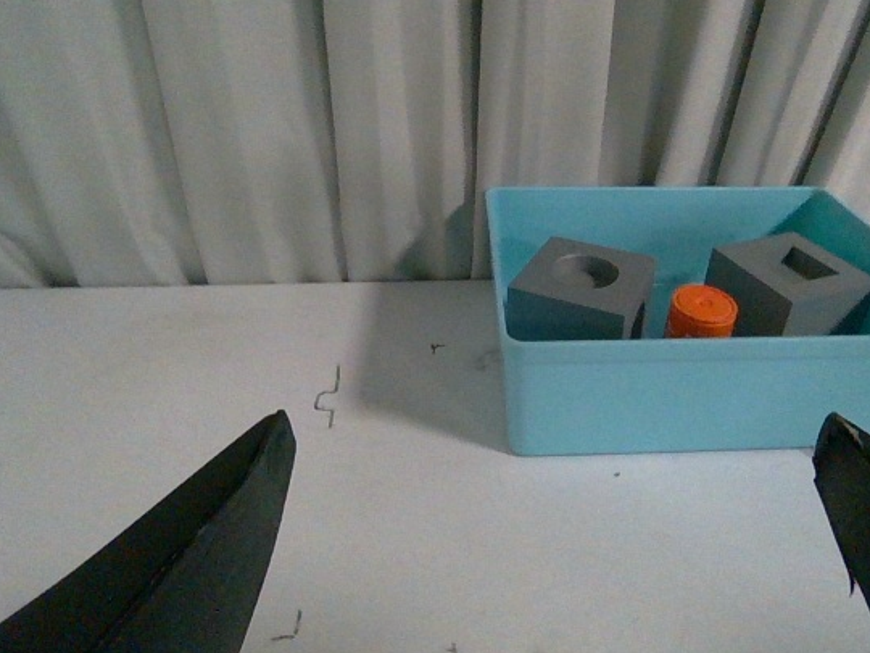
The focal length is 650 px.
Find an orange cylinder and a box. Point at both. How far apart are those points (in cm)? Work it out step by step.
Orange cylinder: at (703, 311), depth: about 44.7 cm
Box: at (646, 395), depth: about 40.4 cm
Difference across the image: about 7.1 cm
Depth difference = 44.7 - 40.4 = 4.3 cm
Distance = sqrt(difference across the image^2 + depth difference^2) = sqrt(7.1^2 + 4.3^2) = 8.3 cm
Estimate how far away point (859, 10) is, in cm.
52.5
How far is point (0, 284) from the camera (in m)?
0.608
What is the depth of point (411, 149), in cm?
55.2
